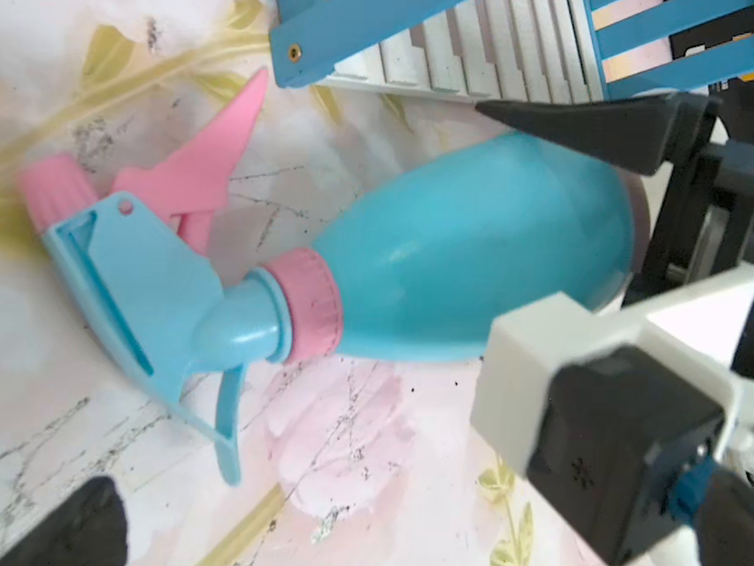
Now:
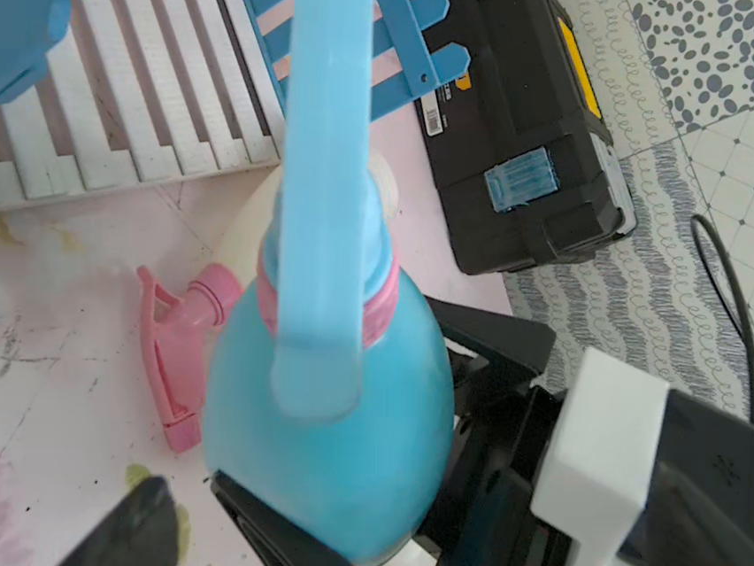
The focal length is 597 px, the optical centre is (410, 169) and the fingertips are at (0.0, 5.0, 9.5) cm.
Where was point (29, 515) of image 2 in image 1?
[413, 397]
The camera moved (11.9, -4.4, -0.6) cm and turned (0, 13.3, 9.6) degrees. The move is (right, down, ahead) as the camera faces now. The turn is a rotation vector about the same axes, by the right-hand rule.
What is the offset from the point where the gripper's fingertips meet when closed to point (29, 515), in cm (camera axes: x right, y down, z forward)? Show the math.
Match in image 1: (413, 397)
Lens distortion: small
With the camera's turn undone = (413, 397) rotated by (0, -13.3, -9.6) degrees = (312, 409)
Shift in x = 312 − 29 = 283 px
Pixels from centre = 312 − 410 = -98 px
Depth = (focal length × move right − pixels from centre × move ahead) / shift = (597 × 11.9 − (-98) × (-0.6)) / 283 = (7104.3 − 58.8) / 283 = 7045.5 / 283 = 24.9 cm
Right of the camera ≈ -15.9 cm
Down from the camera ≈ 13.5 cm
Offset = (right, down, depth) − fingertips = (-15.9, 13.5, 24.9) − (0.0, 5.0, 9.5) = (-15.9, 8.5, 15.4) cm
Between the fingers? no
